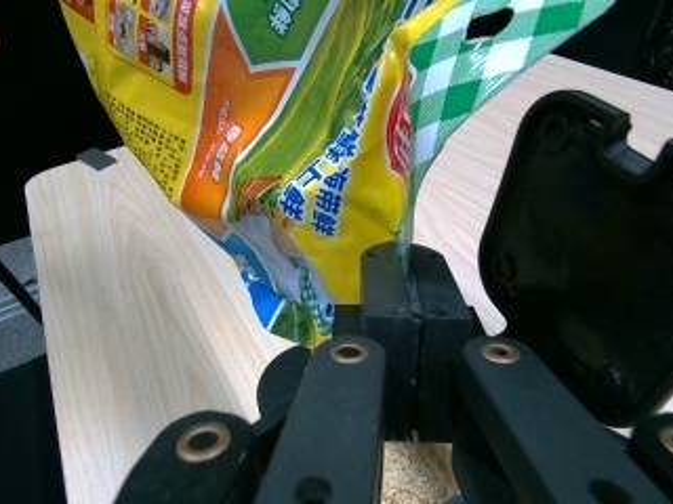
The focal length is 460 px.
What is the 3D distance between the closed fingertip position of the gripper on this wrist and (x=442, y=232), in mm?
222

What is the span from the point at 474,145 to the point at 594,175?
0.315 m

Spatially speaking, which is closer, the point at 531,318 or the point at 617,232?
the point at 617,232

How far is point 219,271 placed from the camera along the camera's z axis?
31.6cm

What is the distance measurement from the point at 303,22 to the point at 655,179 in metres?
0.097

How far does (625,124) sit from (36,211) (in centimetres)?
43.6

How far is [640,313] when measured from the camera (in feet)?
0.338

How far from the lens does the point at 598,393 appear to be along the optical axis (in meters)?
0.102

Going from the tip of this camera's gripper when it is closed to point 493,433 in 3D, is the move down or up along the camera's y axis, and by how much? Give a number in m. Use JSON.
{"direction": "down", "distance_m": 0.018}

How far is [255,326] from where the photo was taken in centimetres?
27.6

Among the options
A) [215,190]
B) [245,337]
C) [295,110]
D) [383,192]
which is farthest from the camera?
[245,337]

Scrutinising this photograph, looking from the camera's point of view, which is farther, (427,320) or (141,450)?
(141,450)

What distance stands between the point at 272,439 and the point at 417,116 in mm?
60

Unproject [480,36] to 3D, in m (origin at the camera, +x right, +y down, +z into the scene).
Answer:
(0.025, -0.038, 0.078)

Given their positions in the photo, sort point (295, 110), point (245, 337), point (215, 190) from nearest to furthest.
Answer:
point (295, 110) < point (215, 190) < point (245, 337)

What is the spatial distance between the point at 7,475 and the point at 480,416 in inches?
13.75

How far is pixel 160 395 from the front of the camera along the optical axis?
248 millimetres

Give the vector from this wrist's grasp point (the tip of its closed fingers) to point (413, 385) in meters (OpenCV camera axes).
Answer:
(-0.001, 0.018, -0.030)

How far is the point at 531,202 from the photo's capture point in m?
0.133

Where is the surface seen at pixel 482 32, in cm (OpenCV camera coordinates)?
(2.6, -3.9, 7.9)

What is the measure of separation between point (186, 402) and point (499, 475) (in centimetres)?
21.2

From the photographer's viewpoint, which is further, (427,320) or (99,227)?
(99,227)

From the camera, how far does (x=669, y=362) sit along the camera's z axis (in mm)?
97

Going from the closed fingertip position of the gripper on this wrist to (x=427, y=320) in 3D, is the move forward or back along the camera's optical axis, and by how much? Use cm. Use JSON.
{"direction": "back", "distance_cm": 3.4}

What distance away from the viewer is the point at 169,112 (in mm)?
165

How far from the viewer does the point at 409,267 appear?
9.6cm

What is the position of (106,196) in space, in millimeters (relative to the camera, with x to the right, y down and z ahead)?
(-198, -48, 403)
